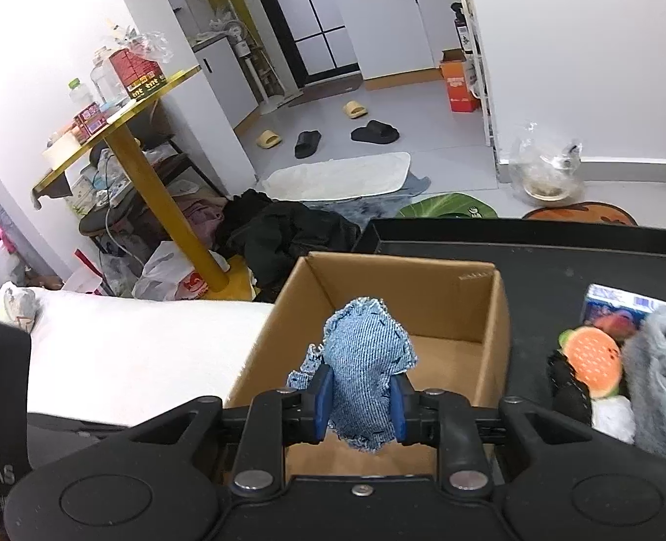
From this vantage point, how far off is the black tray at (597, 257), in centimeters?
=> It's roughly 27.3 cm from the lens.
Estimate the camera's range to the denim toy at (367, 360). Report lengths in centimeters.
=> Around 12.3 cm.
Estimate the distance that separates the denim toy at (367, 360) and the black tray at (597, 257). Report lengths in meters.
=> The distance is about 0.280 m.
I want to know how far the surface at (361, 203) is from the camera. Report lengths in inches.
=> 49.5 in.
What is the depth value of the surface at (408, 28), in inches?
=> I'd estimate 68.6 in.
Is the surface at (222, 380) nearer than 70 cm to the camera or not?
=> Yep
